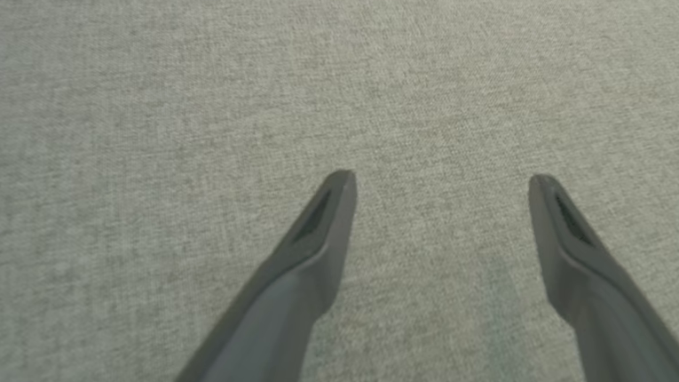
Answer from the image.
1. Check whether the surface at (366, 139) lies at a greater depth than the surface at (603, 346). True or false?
true
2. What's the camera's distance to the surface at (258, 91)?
14.8 centimeters
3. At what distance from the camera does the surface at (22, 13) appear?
16.3 centimeters
